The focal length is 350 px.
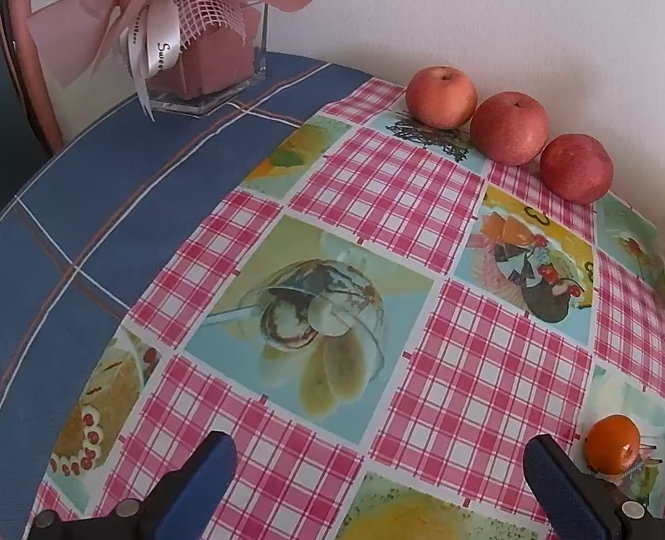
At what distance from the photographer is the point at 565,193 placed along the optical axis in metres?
0.280

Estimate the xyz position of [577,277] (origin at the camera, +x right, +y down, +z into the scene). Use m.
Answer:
(0.197, -0.002, 0.231)

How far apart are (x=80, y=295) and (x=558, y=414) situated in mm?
344

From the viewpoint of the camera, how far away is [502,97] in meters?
0.278

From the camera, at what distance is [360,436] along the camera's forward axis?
0.543 ft

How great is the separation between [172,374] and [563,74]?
454mm

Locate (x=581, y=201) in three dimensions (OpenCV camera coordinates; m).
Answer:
(0.244, -0.081, 0.277)

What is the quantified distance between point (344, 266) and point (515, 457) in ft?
0.526

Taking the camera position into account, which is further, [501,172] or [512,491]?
[501,172]

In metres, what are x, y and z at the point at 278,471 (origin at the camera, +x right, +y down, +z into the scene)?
(-0.031, 0.101, 0.154)

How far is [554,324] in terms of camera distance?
0.205 meters

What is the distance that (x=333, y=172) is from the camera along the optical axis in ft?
0.895

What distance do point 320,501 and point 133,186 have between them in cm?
29.0

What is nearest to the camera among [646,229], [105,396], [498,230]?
[105,396]

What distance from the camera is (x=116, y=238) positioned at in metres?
0.237

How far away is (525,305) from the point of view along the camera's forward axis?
0.697 feet

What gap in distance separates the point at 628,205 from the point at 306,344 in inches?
16.37

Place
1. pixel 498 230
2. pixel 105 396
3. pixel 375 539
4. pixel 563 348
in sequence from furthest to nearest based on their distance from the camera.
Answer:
pixel 498 230 → pixel 563 348 → pixel 105 396 → pixel 375 539

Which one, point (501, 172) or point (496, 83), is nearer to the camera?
point (501, 172)

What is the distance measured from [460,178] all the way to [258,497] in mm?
280

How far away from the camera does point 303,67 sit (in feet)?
1.330

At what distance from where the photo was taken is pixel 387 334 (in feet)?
0.654

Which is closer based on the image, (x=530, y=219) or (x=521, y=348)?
(x=521, y=348)
